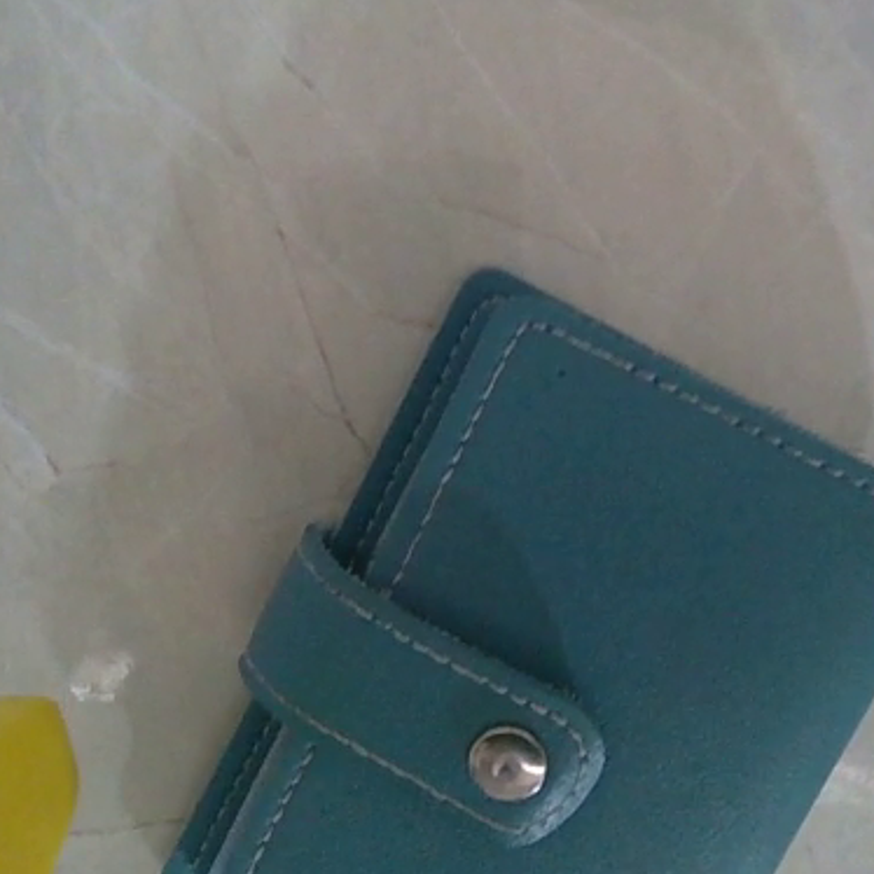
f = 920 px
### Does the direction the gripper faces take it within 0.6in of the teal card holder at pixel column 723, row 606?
no

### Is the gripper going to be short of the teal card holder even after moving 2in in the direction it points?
no

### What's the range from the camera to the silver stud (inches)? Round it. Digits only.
4

